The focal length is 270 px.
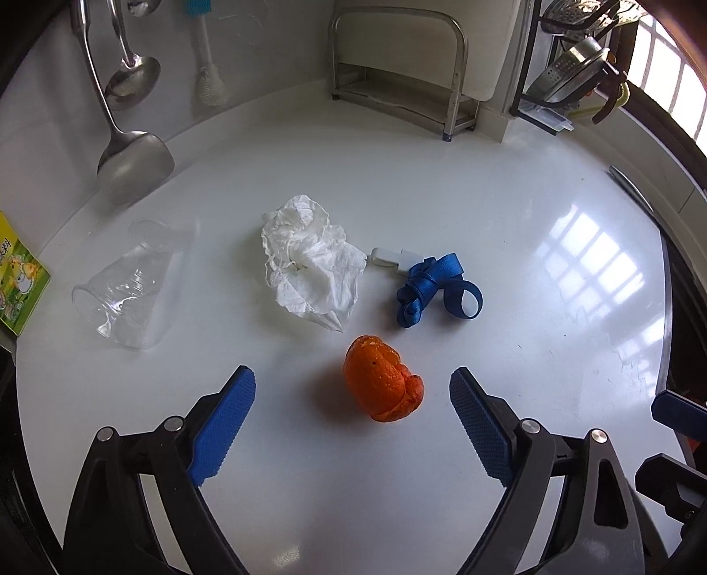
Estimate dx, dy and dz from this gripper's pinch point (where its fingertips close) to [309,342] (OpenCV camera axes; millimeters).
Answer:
(-26, -7, 31)

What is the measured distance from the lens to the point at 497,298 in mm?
175

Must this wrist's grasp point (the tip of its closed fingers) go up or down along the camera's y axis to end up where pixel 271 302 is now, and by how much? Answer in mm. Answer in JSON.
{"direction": "up", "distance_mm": 30}

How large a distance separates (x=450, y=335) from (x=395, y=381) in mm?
63

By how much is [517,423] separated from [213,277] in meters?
0.206

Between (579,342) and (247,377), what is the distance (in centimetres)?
22.4

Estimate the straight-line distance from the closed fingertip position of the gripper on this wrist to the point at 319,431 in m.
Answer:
0.044

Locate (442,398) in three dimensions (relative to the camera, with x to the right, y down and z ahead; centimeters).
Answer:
(5.1, 5.9, 14.2)

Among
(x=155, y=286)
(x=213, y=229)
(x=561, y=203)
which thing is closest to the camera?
(x=155, y=286)

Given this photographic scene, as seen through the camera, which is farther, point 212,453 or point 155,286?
point 155,286

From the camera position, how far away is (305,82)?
0.323 metres

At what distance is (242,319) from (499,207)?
0.796 feet

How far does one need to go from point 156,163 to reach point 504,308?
37.4 centimetres

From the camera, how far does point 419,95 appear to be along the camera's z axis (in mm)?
317

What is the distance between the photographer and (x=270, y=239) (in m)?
0.170

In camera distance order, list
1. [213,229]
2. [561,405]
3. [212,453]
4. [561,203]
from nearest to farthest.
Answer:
[212,453] → [561,405] → [213,229] → [561,203]

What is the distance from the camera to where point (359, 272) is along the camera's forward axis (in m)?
0.169

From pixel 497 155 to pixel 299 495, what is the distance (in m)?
0.392

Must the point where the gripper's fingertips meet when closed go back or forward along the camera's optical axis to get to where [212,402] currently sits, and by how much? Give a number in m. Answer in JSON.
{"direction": "back", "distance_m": 0.053}

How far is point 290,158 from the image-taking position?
0.265 m

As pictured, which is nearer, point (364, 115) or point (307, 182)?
point (307, 182)

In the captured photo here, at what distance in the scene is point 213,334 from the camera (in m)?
0.163

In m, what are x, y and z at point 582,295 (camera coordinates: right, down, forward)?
(0.200, 0.000, 0.175)

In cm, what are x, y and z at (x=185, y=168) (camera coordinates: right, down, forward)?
(-22.0, -16.6, 27.6)

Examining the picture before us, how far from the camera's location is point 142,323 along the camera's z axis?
0.542 ft

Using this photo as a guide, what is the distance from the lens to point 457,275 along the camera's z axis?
0.164m

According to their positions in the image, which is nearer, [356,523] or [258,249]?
[356,523]
